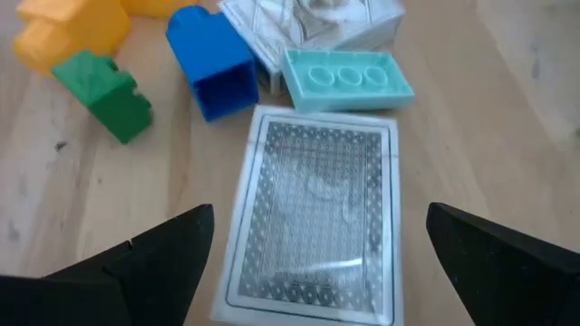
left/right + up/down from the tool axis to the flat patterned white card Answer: Left by 0.3 cm, then down by 0.5 cm.
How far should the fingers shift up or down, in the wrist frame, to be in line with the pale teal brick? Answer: Up by 4.4 cm.
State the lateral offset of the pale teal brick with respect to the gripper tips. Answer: Right by 1.9 cm.
